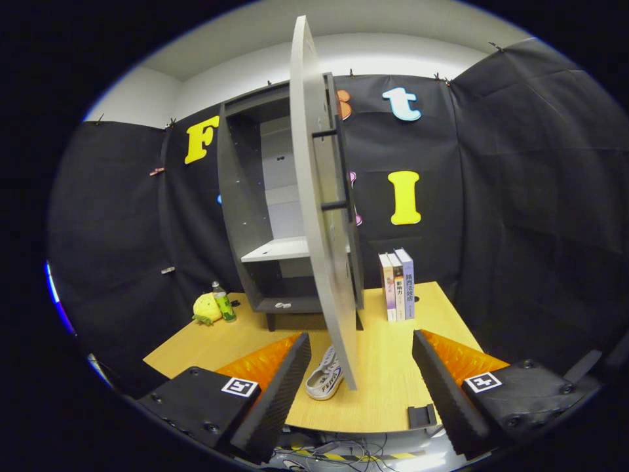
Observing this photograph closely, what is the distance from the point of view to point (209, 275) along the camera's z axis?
3.830ft

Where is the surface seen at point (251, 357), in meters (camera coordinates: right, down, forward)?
(-0.041, 0.079, 0.103)

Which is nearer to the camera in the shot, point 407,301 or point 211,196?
point 407,301

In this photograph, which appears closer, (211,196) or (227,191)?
(227,191)

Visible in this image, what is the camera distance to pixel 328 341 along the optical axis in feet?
1.990

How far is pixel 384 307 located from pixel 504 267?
1.984ft

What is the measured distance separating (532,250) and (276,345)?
0.963 meters

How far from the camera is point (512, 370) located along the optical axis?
4.2cm

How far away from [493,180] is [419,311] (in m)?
0.743

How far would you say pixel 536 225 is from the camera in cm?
49.2

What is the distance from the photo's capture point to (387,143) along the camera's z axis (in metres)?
0.897

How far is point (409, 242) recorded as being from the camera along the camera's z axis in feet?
3.142

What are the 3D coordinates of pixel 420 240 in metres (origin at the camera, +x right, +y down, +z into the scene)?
(0.510, 0.021, 0.945)

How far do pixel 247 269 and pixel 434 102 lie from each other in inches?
48.85

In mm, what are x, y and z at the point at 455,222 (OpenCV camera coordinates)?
(677, -84, 885)

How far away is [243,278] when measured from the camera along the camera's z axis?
65.5 centimetres

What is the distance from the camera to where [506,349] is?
58.6cm

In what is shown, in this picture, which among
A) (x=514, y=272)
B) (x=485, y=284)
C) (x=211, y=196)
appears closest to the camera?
(x=514, y=272)

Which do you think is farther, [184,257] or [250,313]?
[184,257]

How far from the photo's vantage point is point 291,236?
896mm

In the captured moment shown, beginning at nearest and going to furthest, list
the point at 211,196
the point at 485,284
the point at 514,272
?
the point at 514,272 < the point at 485,284 < the point at 211,196

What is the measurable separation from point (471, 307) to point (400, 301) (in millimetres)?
632

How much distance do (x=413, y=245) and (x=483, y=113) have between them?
34.25 inches
